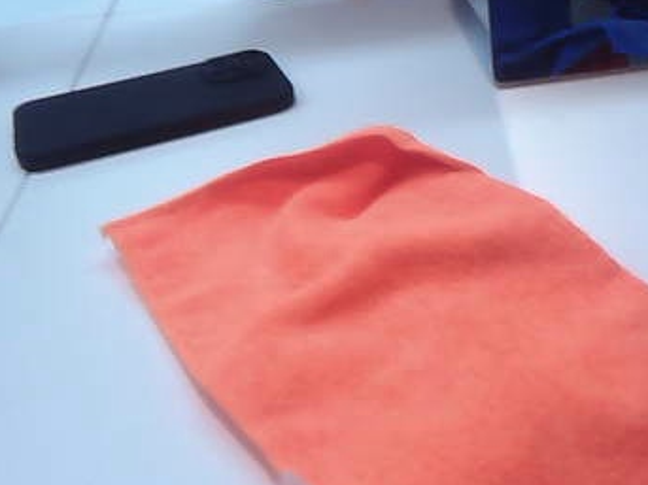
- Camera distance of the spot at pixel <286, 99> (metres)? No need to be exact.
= 0.50
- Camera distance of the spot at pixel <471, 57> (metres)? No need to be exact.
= 0.53
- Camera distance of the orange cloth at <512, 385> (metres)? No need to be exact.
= 0.27
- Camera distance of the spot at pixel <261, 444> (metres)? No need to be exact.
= 0.28
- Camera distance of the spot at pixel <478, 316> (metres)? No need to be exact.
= 0.30
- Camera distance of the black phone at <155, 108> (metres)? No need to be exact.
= 0.50
